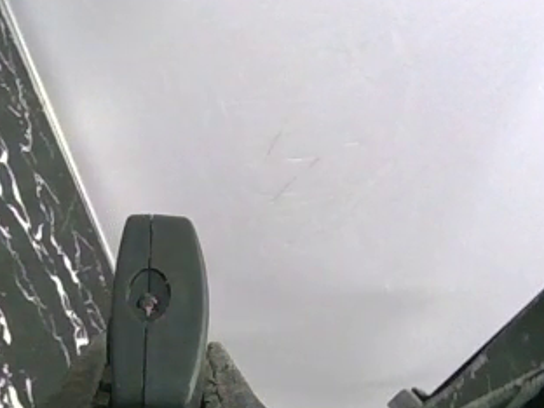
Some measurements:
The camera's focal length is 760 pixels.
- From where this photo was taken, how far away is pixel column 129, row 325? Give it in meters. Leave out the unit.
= 0.101
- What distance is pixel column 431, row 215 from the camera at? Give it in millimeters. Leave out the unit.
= 788
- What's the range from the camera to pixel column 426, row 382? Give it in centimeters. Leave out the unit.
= 83.6
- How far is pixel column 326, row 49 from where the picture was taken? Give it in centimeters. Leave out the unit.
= 76.3
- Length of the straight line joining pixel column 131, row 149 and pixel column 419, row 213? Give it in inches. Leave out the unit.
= 12.2
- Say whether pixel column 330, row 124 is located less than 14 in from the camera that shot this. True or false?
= False.
